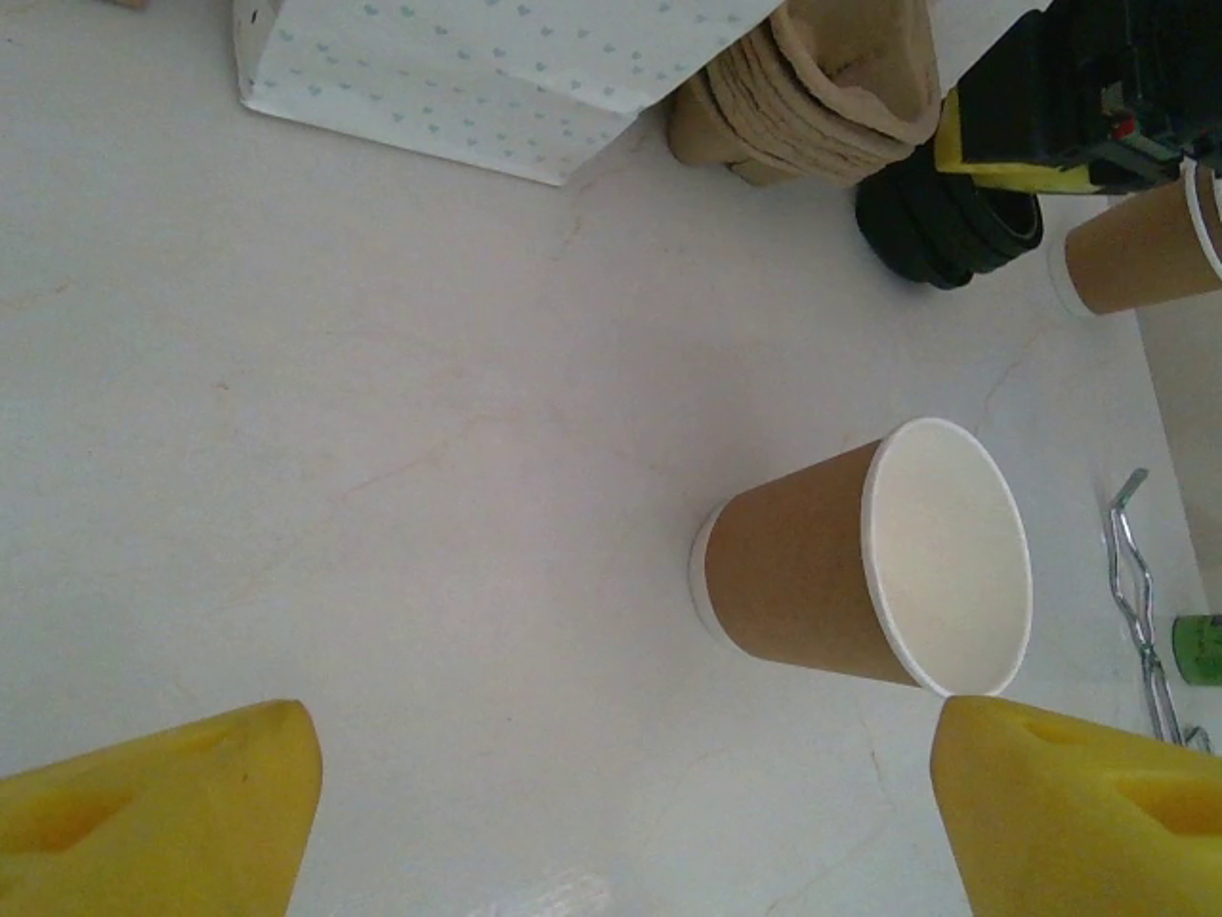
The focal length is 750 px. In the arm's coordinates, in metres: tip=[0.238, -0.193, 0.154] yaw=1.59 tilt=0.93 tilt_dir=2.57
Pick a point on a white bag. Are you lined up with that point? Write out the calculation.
White bag: at (478, 77)
Going straight down, the gripper lands at: (317, 706)
Gap right in the image ≈ 0.014 m
Gap up in the image ≈ 0.175 m
Image right, in the arm's axes = (cos(yaw), sin(yaw)) = (cos(1.59), sin(1.59)) = (-0.019, 1.000)
Image up, in the arm's axes = (-sin(yaw), cos(yaw)) = (-1.000, -0.019)
Move = gap right * image right + gap up * image up = 0.014 * (-0.019, 1.000) + 0.175 * (-1.000, -0.019) = (-0.175, 0.011) m
New position = tip + move = (0.238, -0.193) + (-0.175, 0.011) = (0.063, -0.182) m
Distance to move = sqrt((-0.175)^2 + 0.011^2) = 0.175 m
Lined up (within 0.02 m)? 0.175 >= 0.02, so no
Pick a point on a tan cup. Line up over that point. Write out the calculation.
Tan cup: at (802, 593)
Going straight down, the gripper lands at: (317, 706)
Gap right in the image ≈ 0.125 m
Gap up in the image ≈ 0.031 m
Image right, in the arm's axes = (cos(yaw), sin(yaw)) = (cos(1.59), sin(1.59)) = (-0.019, 1.000)
Image up, in the arm's axes = (-sin(yaw), cos(yaw)) = (-1.000, -0.019)
Move = gap right * image right + gap up * image up = 0.125 * (-0.019, 1.000) + 0.031 * (-1.000, -0.019) = (-0.033, 0.124) m
New position = tip + move = (0.238, -0.193) + (-0.033, 0.124) = (0.205, -0.069) m
Distance to move = sqrt((-0.033)^2 + 0.124^2) = 0.128 m
Lined up before the move (within 0.02 m)? 0.128 >= 0.02, so no
